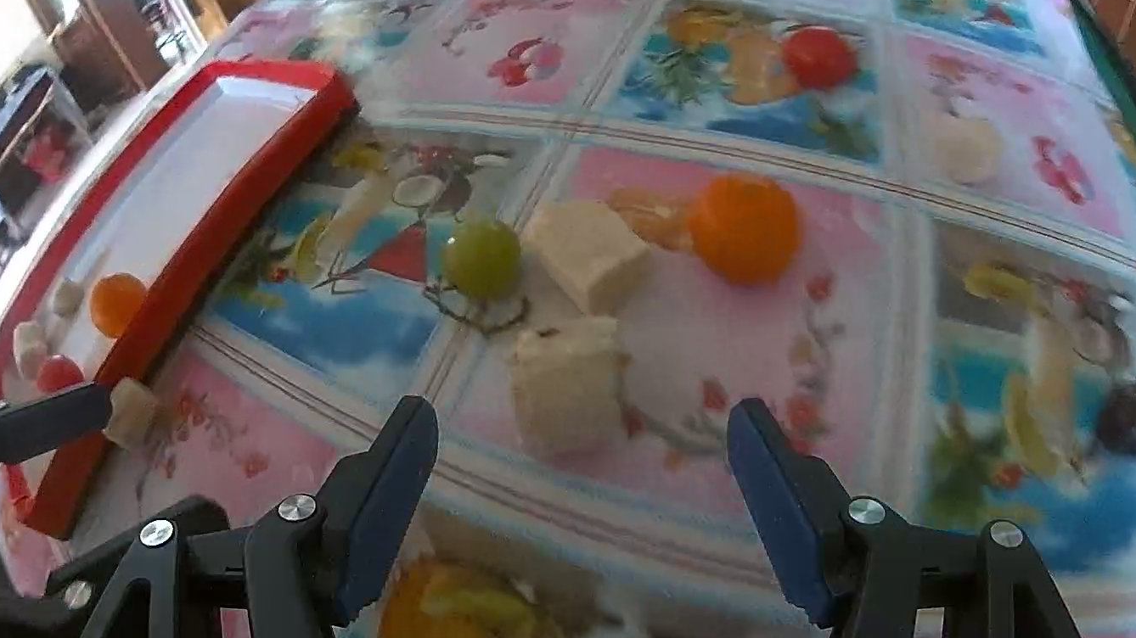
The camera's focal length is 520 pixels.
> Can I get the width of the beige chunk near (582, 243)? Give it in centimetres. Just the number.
3.7
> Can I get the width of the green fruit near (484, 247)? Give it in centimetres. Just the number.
2.6
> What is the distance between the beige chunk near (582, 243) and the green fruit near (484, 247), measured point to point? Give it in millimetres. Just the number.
34
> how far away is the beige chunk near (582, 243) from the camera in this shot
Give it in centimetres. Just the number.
15.2
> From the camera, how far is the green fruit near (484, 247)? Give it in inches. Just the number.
6.5
